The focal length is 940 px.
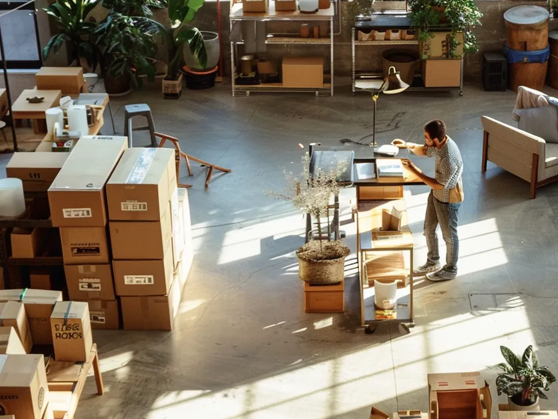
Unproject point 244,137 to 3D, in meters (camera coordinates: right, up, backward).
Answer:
(-0.41, 0.86, -11.34)

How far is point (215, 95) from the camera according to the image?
12978 mm

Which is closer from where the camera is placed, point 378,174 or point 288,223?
point 378,174

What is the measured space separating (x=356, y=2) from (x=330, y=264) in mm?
6588

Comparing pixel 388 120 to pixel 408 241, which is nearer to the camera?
pixel 408 241

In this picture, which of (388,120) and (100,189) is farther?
(388,120)

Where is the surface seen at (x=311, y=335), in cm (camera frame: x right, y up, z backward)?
(25, -97, -723)

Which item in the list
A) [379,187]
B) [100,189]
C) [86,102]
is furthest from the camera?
[86,102]

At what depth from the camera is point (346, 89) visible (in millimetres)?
13174

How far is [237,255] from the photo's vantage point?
8.48 metres

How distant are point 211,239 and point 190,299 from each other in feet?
3.63

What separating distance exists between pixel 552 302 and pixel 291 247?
2422 mm

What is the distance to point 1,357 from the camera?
5668 millimetres

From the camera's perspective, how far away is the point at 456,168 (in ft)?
24.0

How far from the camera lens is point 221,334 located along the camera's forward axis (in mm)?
7294

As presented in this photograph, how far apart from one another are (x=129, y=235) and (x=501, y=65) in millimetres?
7346

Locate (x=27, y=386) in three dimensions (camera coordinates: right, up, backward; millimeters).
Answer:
(-1401, -989, -5385)

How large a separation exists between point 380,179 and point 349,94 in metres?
5.52

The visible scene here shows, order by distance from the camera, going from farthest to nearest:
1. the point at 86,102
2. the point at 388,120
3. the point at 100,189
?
1. the point at 388,120
2. the point at 86,102
3. the point at 100,189

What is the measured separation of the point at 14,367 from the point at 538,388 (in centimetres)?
324

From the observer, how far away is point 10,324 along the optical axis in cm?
625

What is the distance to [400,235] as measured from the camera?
23.9 feet

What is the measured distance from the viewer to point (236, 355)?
7.02 meters
